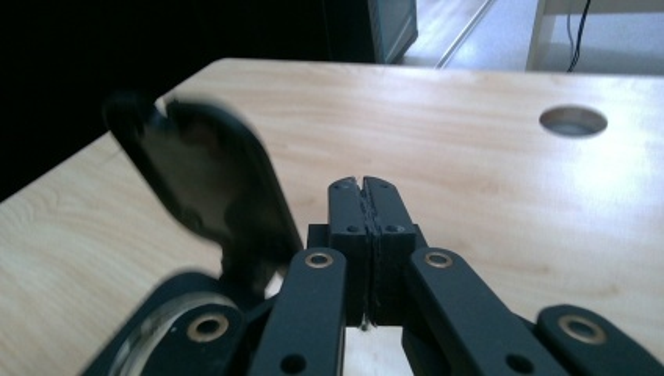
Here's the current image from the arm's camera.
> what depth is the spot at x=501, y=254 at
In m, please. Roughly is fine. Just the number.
0.22
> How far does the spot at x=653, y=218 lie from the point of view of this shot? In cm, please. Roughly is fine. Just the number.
21
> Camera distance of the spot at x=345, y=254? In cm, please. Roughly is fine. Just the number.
8
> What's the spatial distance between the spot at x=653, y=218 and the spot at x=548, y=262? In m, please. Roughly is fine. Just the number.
0.07
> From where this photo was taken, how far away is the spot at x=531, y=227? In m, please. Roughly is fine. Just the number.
0.23
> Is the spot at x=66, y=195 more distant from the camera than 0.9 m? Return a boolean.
False
